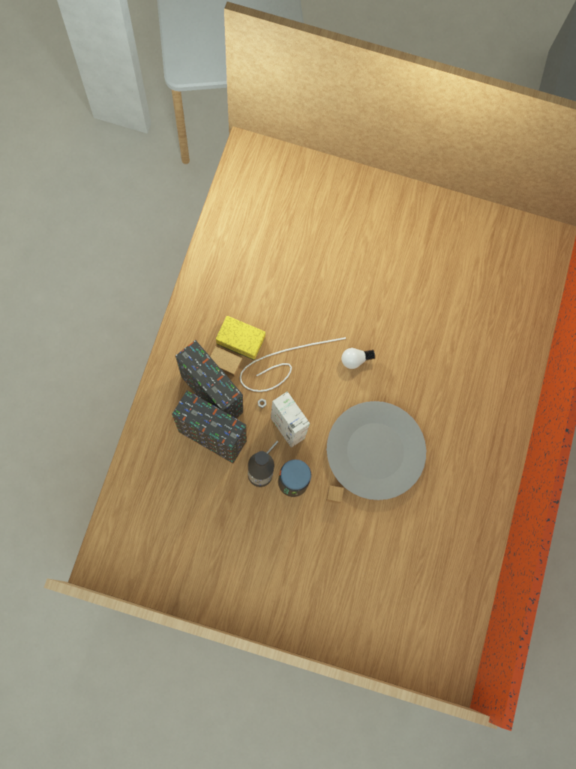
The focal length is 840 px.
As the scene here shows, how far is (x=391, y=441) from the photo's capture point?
81.14 inches

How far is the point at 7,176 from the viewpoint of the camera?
2.91m

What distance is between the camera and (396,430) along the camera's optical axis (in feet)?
6.78

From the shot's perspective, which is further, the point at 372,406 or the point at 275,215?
the point at 275,215

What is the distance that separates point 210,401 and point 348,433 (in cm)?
35.7

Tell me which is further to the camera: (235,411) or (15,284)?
(15,284)

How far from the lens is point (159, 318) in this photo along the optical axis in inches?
110.26

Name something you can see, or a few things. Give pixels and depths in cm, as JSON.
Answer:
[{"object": "sponge", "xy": [240, 338], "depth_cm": 207.7}, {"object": "box", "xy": [210, 426], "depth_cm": 185.5}]

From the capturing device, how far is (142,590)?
1.95m

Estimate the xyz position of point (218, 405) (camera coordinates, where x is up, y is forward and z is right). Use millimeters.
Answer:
(-46, 1883, -155)

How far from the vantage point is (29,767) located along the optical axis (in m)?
2.43

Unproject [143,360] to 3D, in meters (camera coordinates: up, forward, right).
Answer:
(0.077, 2.760, -0.473)

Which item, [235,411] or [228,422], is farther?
[235,411]

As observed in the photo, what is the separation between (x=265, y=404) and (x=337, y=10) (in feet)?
5.98

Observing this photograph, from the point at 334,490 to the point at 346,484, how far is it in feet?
0.12

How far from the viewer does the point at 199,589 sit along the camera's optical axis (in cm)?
195.3

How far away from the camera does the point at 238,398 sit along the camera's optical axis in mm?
1896

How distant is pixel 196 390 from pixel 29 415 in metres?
0.91
